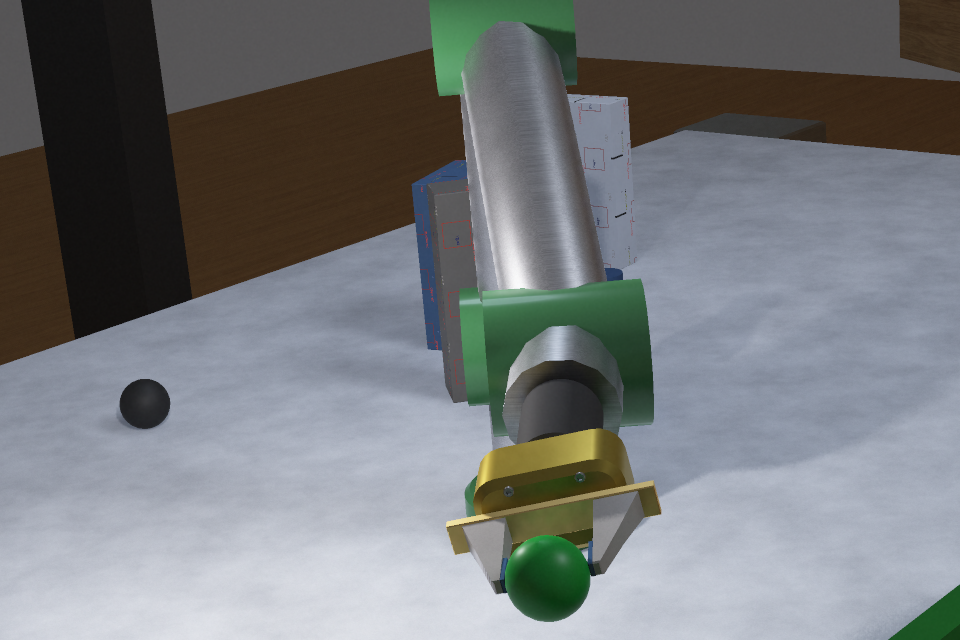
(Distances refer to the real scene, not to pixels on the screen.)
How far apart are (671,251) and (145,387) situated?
650mm

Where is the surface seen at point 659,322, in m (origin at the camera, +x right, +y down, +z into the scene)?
(0.170, 0.002, 1.702)

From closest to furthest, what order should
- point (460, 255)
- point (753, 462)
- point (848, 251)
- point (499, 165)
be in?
point (499, 165) < point (753, 462) < point (460, 255) < point (848, 251)

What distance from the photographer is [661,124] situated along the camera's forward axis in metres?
5.973

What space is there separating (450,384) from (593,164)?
1.349 ft

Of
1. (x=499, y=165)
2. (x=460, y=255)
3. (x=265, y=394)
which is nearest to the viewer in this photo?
(x=499, y=165)

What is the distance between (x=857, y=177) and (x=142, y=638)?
126.9cm

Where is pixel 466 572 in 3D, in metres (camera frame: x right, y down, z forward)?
(-0.009, 0.171, 1.219)

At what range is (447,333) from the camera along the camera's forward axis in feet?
4.981

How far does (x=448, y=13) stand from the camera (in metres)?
1.100

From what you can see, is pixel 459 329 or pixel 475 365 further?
pixel 459 329

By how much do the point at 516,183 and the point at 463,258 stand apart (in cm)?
47.2

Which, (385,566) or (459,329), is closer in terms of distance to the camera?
(385,566)

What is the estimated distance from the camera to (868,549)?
47.30 inches

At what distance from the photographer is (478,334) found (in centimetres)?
119.8

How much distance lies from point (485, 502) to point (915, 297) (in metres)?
0.971

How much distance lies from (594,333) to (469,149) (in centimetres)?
24.3

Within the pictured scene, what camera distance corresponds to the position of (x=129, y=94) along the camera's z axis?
280.7cm

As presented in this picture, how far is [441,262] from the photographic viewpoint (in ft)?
4.919

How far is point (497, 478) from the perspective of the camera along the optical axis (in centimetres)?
83.6

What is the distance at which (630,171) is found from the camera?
1872mm

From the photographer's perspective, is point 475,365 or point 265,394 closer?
point 475,365

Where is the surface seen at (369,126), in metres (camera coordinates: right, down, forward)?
(-0.391, -0.684, 6.357)
